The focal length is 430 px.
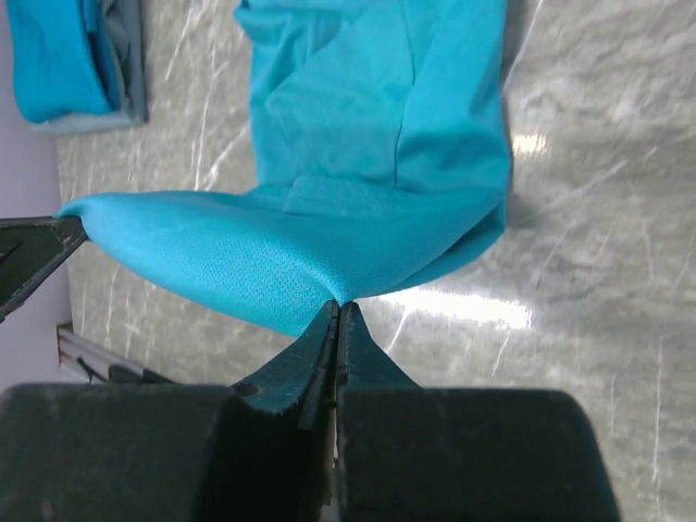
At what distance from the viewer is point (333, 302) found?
0.464ft

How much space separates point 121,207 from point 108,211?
0.011m

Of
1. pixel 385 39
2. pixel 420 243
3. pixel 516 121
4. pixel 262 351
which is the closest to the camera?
pixel 420 243

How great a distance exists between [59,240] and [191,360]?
0.279 metres

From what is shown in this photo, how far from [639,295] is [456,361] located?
0.417 ft

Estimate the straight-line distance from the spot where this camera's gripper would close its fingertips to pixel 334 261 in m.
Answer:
0.019

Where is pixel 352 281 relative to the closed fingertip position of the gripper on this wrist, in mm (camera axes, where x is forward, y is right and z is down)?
(3, 4, -11)

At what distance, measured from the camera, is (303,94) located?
13.71 inches

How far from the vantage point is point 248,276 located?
17.1 centimetres

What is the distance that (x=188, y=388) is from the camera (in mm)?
34

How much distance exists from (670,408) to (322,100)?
0.312 meters

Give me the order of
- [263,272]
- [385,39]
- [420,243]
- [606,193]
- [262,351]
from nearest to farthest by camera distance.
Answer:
[263,272] < [420,243] < [606,193] < [385,39] < [262,351]

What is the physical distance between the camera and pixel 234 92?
0.416 m

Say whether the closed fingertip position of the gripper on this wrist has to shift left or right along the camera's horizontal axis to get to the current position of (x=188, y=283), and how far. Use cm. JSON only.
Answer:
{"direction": "left", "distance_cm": 6.9}

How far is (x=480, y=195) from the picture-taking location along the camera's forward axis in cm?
26.9

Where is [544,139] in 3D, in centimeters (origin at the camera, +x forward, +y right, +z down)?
(26.3, 11.6, -7.3)

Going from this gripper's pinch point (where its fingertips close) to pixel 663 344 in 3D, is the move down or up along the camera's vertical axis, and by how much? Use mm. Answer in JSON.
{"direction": "down", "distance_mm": 30}

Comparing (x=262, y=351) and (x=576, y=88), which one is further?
(x=262, y=351)

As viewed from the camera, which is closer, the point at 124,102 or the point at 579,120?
the point at 579,120

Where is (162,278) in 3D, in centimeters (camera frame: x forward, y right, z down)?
(20.0, -9.1, 0.9)

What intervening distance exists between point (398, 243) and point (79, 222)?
0.711 feet

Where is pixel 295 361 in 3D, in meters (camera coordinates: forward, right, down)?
(0.091, -0.013, 0.022)

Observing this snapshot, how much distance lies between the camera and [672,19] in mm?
221

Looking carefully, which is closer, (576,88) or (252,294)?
(252,294)

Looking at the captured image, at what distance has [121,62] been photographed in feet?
1.596

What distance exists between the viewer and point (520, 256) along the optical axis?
0.279 m

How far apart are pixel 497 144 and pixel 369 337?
8.16 inches
